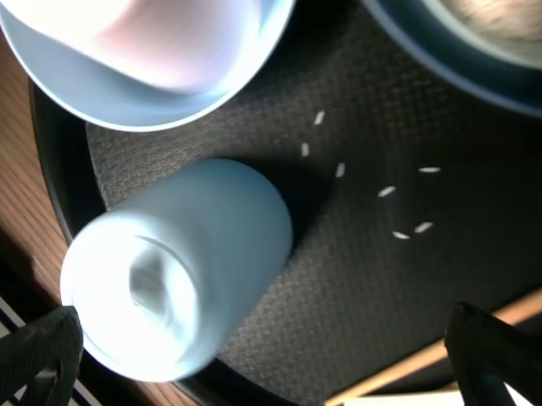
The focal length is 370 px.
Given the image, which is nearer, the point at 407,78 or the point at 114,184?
the point at 407,78

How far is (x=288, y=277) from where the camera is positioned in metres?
0.189

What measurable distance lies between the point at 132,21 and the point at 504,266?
7.06 inches

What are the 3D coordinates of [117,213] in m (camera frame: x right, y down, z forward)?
(-0.048, 0.003, 0.113)

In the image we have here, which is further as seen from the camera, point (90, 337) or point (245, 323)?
point (245, 323)

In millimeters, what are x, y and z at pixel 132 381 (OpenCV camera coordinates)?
(-84, 109, 219)

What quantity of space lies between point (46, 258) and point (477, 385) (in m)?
0.228

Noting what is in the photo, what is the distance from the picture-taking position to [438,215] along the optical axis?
0.171m

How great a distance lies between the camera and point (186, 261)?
0.108m

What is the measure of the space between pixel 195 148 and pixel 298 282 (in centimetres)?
8.6

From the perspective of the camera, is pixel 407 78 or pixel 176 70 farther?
pixel 407 78

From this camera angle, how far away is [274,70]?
171 millimetres

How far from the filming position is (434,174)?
0.168 meters

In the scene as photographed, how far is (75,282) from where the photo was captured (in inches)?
4.45

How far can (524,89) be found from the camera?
0.419ft

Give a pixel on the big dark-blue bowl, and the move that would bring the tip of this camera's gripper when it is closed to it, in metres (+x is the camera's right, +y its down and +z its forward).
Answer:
(535, 56), offset (0.105, -0.091, 0.048)

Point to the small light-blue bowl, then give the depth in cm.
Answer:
(115,96), 15.1 cm

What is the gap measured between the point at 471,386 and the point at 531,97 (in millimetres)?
97

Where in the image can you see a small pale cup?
(174, 281)

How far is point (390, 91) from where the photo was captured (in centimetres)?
16.5
